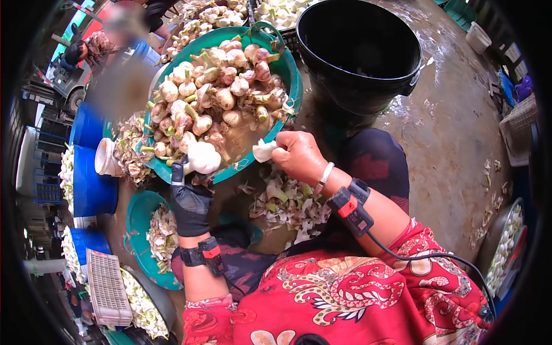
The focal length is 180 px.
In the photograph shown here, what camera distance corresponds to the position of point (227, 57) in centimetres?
40.8

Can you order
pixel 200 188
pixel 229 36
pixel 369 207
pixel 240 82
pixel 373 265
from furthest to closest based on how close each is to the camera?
pixel 229 36
pixel 240 82
pixel 200 188
pixel 369 207
pixel 373 265

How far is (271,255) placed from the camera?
0.452 meters

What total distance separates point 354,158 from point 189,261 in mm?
355

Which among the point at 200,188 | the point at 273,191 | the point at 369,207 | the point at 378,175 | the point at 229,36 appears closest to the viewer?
the point at 369,207

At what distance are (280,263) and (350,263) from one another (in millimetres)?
153

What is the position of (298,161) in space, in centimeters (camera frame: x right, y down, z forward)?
(3.5, -0.7, 26.1)

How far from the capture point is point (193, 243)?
0.276 m

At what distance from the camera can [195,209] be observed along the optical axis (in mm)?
289

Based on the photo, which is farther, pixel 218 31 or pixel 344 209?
pixel 218 31

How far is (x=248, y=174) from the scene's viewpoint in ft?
2.567

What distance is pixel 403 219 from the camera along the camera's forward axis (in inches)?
8.44

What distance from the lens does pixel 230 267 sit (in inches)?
14.86

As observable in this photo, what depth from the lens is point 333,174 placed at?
257 millimetres

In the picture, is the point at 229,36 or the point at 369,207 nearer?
the point at 369,207

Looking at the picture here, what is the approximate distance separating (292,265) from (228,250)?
0.737ft

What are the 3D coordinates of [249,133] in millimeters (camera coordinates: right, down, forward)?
(-67, -85, 451)

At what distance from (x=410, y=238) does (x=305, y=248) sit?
225mm

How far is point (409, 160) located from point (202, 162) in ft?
2.696

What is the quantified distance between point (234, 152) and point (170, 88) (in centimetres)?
27.6

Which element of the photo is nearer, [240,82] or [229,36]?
[240,82]

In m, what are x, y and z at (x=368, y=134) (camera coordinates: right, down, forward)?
(0.174, -0.060, 0.291)

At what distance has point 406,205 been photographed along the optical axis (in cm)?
25.6
